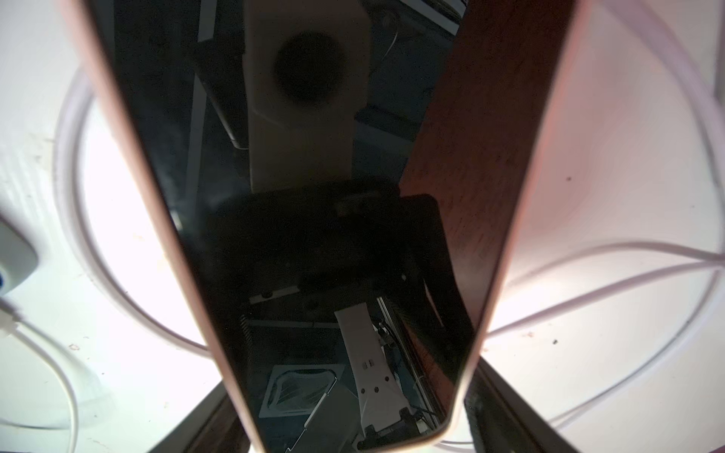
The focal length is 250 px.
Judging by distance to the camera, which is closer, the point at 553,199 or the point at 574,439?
the point at 553,199

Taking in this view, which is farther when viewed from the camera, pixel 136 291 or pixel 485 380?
pixel 136 291

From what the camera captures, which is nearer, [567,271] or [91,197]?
[91,197]

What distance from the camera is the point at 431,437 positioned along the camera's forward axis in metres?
0.081

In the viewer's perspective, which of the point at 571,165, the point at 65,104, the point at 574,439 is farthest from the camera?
the point at 574,439

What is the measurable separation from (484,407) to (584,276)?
0.284 ft

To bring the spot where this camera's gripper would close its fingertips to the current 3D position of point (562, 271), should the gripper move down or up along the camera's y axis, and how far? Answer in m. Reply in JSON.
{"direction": "up", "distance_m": 0.029}

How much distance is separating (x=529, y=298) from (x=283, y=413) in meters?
0.118

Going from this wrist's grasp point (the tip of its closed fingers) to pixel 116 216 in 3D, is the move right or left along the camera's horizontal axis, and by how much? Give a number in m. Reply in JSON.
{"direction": "left", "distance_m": 0.085}

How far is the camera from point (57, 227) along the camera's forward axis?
0.292ft

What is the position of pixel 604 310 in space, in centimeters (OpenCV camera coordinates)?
(13.0, 4.4, 13.4)

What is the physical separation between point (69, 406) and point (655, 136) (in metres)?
0.285

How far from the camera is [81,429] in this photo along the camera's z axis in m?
0.154

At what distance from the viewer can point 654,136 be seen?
89mm

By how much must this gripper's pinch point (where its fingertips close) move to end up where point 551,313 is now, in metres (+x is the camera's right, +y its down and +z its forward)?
(0.100, -0.006, 0.036)

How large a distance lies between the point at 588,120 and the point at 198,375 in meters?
0.201

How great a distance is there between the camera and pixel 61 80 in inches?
2.70

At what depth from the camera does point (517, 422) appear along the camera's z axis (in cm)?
6.5

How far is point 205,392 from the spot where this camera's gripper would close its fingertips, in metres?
0.107

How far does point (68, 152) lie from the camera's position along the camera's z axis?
0.077 meters

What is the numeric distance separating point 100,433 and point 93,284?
0.125 meters

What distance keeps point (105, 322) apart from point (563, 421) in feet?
0.983

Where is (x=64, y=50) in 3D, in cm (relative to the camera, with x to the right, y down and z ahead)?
(-7.6, -4.1, 6.6)

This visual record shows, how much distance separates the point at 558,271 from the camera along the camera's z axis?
11.7cm

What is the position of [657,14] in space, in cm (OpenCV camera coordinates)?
(8.4, -5.4, 7.1)

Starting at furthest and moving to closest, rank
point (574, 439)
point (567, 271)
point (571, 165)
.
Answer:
1. point (574, 439)
2. point (567, 271)
3. point (571, 165)

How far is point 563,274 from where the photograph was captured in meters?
0.118
